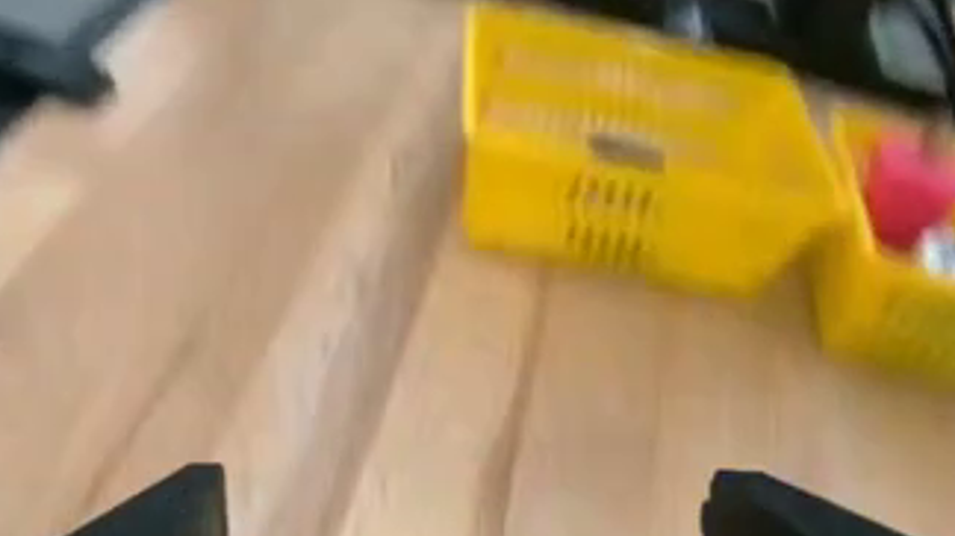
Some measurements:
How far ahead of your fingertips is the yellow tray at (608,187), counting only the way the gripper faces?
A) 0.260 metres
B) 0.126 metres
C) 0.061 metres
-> A
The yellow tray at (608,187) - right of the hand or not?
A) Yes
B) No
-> A
